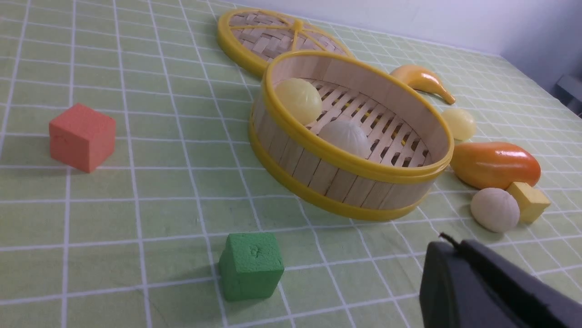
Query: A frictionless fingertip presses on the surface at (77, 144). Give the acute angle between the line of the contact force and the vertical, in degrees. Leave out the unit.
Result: 88
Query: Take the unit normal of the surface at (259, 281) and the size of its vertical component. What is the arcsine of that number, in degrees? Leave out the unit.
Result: 2
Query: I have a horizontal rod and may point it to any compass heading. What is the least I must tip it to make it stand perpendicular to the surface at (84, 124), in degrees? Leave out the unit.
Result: 89
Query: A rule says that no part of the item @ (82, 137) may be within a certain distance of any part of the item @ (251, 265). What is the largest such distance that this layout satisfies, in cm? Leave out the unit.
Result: 12.5
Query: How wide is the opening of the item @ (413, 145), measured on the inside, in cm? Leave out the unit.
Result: 22.0
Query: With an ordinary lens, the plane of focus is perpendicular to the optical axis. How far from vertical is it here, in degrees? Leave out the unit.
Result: 36
